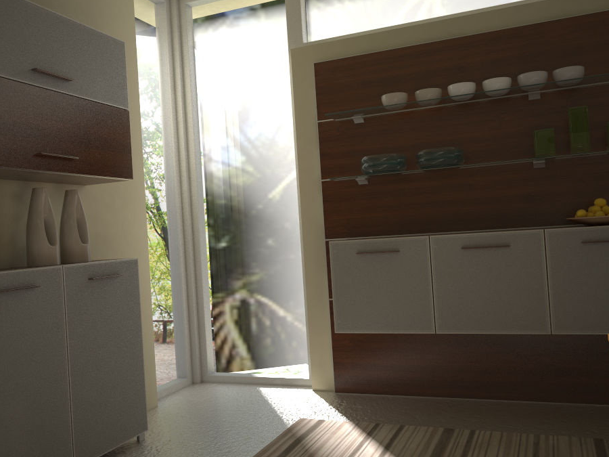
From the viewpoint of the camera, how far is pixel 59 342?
2.77 metres

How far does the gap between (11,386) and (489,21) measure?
3.31 m

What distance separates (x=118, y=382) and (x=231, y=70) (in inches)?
97.3

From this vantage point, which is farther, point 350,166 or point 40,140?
point 350,166

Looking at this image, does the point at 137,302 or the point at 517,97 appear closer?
the point at 137,302

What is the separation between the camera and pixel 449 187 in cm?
379

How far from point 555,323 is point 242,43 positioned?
2889mm

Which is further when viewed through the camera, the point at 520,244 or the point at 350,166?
the point at 350,166

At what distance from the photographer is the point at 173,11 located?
4.61 m

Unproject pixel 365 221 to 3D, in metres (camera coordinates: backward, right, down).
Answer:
(-3.99, 0.40, -0.05)

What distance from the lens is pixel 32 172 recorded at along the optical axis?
276 cm

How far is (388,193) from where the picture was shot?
12.9 ft

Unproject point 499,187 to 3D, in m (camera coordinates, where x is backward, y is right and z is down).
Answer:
(-3.68, 1.19, -0.25)

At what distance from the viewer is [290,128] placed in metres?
4.34

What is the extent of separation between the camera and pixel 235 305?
453cm

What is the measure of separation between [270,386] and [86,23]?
107 inches

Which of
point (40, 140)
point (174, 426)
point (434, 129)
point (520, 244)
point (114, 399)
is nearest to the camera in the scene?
point (40, 140)

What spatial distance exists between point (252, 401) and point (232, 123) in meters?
2.02

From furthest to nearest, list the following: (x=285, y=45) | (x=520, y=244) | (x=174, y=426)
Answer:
(x=285, y=45)
(x=174, y=426)
(x=520, y=244)

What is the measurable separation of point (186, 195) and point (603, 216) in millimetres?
2860

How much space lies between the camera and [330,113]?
4067mm

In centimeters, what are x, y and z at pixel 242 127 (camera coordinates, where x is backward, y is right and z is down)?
(-449, -46, -76)

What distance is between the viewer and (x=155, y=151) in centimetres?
436
